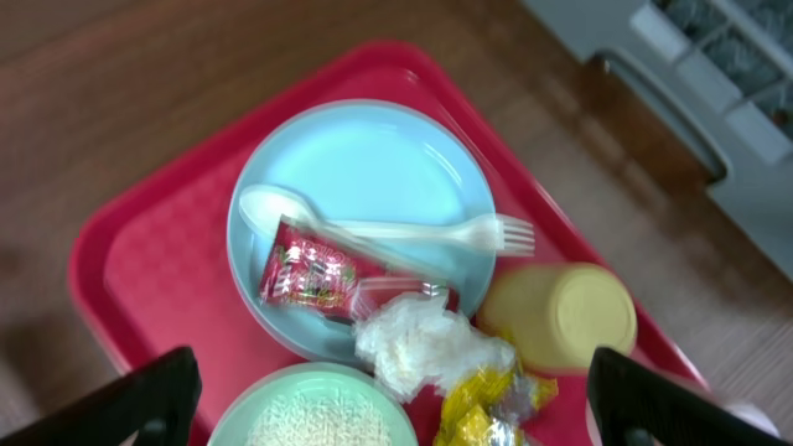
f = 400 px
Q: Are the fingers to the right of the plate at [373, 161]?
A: Yes.
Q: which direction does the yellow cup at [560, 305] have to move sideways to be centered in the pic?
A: Left.
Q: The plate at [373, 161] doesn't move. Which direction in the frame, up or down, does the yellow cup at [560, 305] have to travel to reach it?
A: Up.
